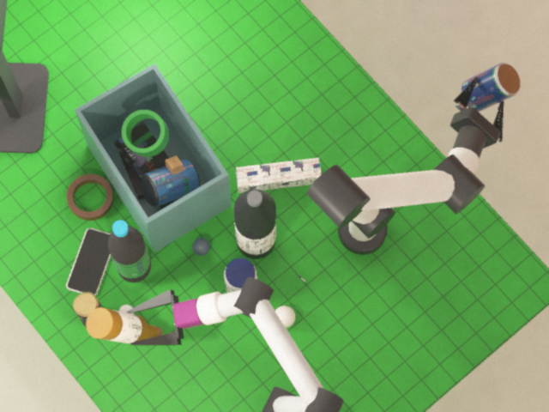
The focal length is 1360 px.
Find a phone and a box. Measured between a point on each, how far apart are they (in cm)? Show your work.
Phone: pixel (90, 263), depth ≈ 300.2 cm
Box: pixel (278, 175), depth ≈ 303.2 cm
Offset in the image plane ≈ 45.9 cm
Depth offset = 303.2 − 300.2 = 3.0 cm
Distance = √(offset in the image plane² + depth offset²) = √(45.9² + 3.0²) = 46.0 cm
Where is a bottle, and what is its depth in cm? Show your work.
Position in the image: (255, 223)
Edge pixels: (235, 224), (275, 224)
Size in the image = 275 − 235 = 40 px
True size ≈ 8.5 cm
Depth = focal length × true size / size in the image = 1360 × 8.5 / 40 = 289.0 cm
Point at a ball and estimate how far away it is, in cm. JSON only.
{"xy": [201, 246], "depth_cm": 298.3}
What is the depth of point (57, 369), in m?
3.680
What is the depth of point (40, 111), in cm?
310.8
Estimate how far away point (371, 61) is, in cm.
395.8
